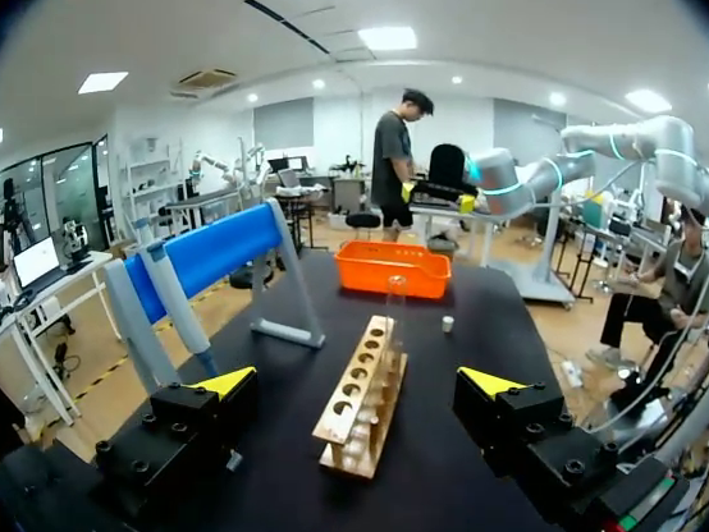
<question>Let me know the depth of the spot at pixel (538, 239).</question>
<answer>359 centimeters</answer>
<question>Of the spot at pixel (521, 97) and the spot at pixel (214, 79), which has the smaller depth?</question>
<answer>The spot at pixel (214, 79)</answer>
<question>What distance separates the spot at pixel (214, 79) from the spot at pixel (376, 464)?</question>
<answer>467 centimeters</answer>
<question>how much further is the spot at pixel (291, 189) than the spot at pixel (376, 464) from the cam</question>
<answer>215 centimeters</answer>
